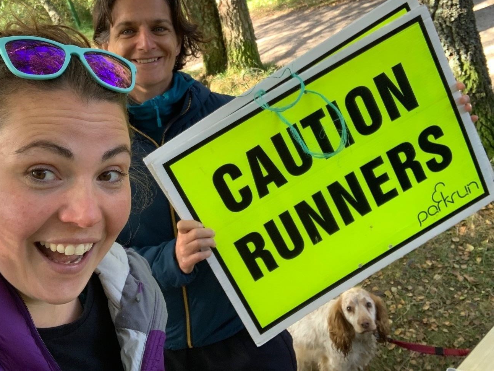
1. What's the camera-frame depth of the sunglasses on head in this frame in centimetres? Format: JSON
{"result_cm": 52.1}
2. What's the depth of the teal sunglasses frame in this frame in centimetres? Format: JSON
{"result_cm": 53.0}
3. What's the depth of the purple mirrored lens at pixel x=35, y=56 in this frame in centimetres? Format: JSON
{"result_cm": 52.1}
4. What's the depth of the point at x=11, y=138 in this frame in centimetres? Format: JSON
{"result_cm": 48.7}
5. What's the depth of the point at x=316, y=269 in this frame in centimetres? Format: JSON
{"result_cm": 68.4}
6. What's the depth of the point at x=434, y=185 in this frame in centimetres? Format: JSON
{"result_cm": 69.8}
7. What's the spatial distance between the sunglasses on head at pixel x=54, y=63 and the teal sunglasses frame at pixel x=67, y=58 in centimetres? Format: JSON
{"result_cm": 1.4}
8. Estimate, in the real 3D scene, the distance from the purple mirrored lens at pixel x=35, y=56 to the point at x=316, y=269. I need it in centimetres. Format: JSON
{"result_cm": 39.8}
